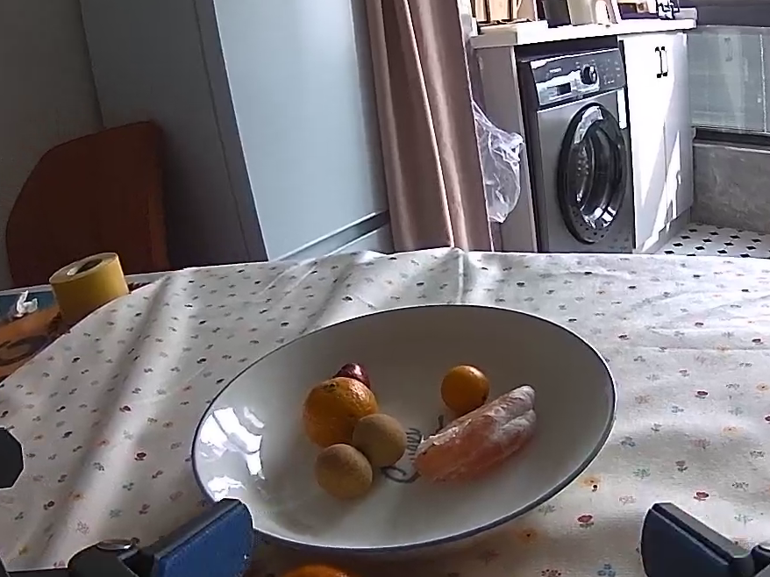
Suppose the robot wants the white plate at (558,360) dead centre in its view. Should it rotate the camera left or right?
right
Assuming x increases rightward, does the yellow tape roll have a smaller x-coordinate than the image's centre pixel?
yes
